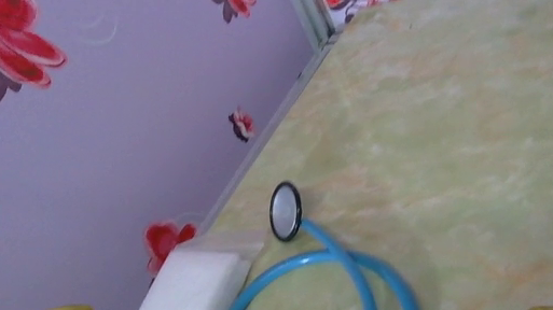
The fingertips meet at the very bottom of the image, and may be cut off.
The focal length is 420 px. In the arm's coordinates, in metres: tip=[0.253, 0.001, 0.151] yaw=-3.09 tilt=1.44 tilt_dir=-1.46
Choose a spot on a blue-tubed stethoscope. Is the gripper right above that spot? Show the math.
Blue-tubed stethoscope: pixel (286, 201)
Where the gripper would land: below the image
Gap right in the image ≈ -0.069 m
Gap up in the image ≈ 0.184 m
Image right, in the arm's axes = (cos(yaw), sin(yaw)) = (cos(-3.09), sin(-3.09)) = (-0.999, -0.052)
Image up, in the arm's axes = (-sin(yaw), cos(yaw)) = (0.052, -0.999)
Move = gap right × image right + gap up × image up = -0.069 × (-0.999, -0.052) + 0.184 × (0.052, -0.999) = (0.078, -0.180) m
New position = tip + move = (0.253, 0.001) + (0.078, -0.180) = (0.331, -0.179) m
Distance to move = √(0.078² + (-0.180)²) = 0.196 m
Lined up (within 0.02 m)? 0.196 ≥ 0.02, so no
